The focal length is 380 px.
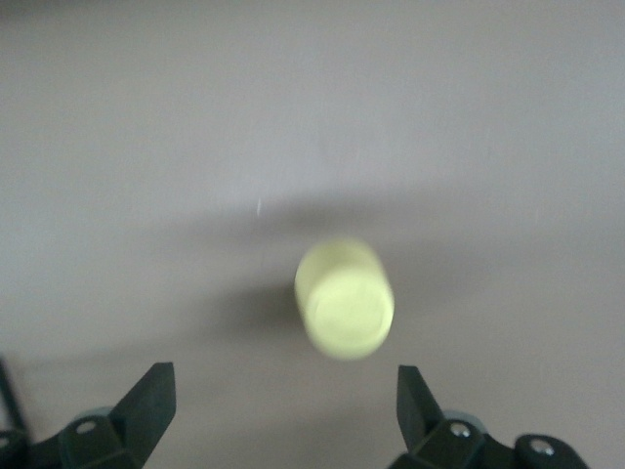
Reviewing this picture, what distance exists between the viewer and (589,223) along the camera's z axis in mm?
323

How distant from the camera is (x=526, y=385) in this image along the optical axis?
1.106ft

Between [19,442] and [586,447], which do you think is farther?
[586,447]

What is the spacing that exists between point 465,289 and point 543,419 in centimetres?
14.4

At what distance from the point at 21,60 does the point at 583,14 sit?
454 mm

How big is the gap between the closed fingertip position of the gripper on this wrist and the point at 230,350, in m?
0.181

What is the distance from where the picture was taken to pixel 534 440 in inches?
3.89

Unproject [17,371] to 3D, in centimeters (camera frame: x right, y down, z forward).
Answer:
(-26.0, 11.8, 32.7)

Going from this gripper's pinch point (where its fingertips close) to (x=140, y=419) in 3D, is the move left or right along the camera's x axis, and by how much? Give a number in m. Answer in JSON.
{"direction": "left", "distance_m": 0.045}

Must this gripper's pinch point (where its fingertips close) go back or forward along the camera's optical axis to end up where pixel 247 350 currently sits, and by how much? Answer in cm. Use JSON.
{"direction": "forward", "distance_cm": 16.5}

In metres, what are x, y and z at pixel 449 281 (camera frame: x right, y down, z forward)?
(0.116, 0.040, 0.326)

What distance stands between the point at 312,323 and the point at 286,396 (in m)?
0.126

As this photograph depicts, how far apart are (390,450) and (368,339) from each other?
0.541 feet

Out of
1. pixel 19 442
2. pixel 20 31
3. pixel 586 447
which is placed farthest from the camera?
pixel 586 447

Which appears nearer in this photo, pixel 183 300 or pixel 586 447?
pixel 183 300

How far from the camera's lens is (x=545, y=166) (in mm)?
317

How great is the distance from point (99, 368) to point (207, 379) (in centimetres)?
9.5

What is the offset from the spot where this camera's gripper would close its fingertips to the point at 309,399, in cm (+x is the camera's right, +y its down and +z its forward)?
(0.6, 8.5, 17.1)

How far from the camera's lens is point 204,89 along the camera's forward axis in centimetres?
30.5

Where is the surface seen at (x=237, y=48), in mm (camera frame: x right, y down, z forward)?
(-62, -151, 302)

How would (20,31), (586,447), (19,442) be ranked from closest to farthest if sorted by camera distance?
(20,31) → (19,442) → (586,447)

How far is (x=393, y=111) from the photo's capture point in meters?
0.310

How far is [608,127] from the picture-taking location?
12.39 inches

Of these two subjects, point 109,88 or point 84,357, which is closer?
point 109,88

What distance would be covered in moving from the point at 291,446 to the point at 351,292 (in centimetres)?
18.9

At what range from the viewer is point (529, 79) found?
30.9cm

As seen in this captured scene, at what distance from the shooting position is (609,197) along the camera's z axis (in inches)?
12.63
